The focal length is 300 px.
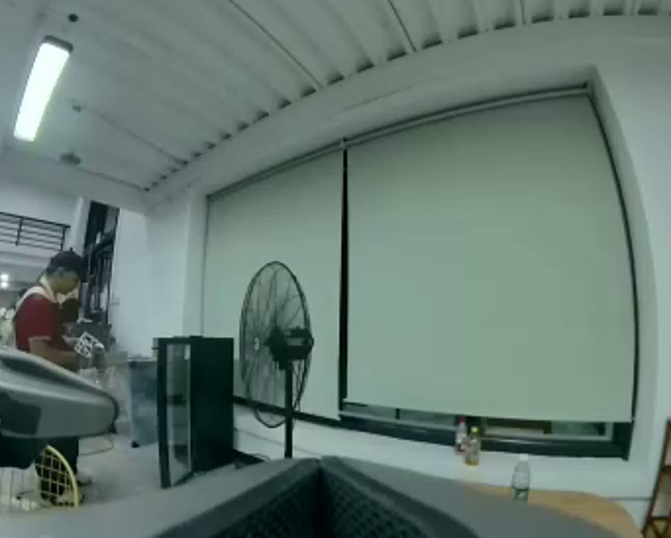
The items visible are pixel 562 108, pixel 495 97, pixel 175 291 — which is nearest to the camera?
pixel 562 108

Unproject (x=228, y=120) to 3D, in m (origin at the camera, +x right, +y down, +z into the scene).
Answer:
(-0.968, -1.403, 2.569)

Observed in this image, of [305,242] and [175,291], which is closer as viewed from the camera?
[305,242]

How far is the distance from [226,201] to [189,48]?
1.610 m

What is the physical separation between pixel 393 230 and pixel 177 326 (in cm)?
239.6

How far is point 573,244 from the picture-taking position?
1.470 meters

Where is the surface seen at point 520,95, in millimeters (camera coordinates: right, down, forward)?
(1248, -1200, 1742)

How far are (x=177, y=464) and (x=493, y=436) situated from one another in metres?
2.190

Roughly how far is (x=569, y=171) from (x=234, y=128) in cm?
274.4

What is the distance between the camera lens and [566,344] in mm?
1388

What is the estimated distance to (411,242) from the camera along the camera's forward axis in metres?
1.962

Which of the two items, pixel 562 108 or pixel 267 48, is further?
pixel 267 48

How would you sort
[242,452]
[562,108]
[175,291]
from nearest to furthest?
[562,108]
[242,452]
[175,291]

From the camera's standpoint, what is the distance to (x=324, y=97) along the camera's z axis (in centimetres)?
227.6

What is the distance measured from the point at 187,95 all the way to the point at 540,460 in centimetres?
358.4

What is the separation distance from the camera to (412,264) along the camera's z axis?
192.7cm

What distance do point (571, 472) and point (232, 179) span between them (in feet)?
11.746

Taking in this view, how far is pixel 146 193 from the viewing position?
12.008 feet

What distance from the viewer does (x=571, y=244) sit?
1.475 meters

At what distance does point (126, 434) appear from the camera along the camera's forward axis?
223.6 centimetres

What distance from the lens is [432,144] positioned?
2020 mm

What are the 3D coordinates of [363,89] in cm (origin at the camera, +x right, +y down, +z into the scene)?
(22.2, -134.8, 210.1)
